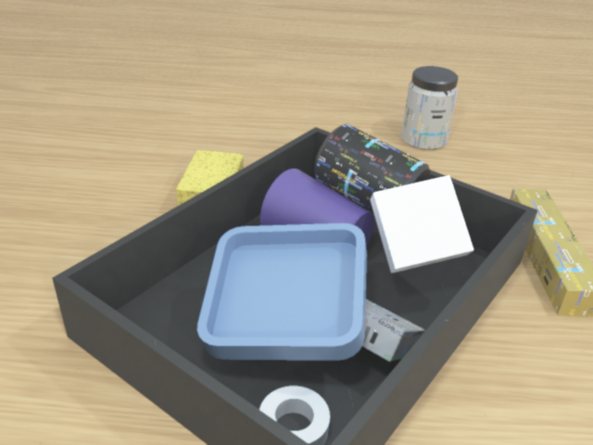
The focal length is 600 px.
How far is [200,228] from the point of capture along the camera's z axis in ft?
2.19

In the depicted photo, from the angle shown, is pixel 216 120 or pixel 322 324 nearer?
pixel 322 324

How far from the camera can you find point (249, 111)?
1005mm

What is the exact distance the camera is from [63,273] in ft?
1.78

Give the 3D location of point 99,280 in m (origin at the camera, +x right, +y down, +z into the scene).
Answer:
(-0.187, 0.055, 0.573)

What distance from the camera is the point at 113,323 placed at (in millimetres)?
498

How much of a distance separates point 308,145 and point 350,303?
30.7 centimetres

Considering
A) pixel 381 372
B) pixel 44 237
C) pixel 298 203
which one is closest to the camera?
pixel 381 372

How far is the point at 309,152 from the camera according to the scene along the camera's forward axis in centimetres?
79.4

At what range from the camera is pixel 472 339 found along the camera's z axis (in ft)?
1.96

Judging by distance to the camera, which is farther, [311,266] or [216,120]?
[216,120]

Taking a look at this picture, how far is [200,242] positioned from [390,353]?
0.27 meters

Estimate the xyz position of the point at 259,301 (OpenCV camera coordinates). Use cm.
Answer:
(-3.3, 7.2, 55.0)

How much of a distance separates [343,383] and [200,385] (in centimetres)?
14.9

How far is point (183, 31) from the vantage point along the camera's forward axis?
4.336 ft

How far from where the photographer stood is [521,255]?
68.3cm

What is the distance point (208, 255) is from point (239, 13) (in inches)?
36.74
